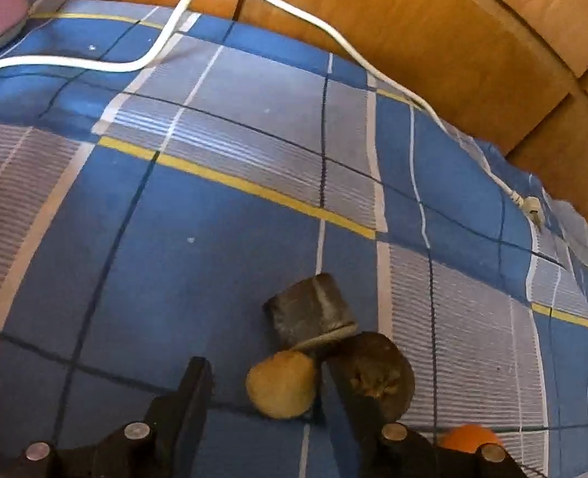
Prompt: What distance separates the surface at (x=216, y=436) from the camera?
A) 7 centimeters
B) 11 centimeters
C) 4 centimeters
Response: B

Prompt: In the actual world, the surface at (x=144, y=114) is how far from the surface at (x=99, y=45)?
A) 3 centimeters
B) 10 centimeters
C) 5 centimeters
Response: B

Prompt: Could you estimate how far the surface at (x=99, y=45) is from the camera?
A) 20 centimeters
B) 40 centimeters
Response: A

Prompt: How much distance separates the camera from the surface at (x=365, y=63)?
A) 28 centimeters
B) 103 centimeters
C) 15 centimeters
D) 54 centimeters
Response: A

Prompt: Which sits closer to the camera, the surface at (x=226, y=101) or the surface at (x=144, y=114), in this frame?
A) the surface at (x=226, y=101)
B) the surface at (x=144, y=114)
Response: B

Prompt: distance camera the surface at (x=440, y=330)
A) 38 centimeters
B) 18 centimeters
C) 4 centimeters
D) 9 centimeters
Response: B

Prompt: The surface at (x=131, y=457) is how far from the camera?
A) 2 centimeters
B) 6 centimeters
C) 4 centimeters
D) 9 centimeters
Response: B

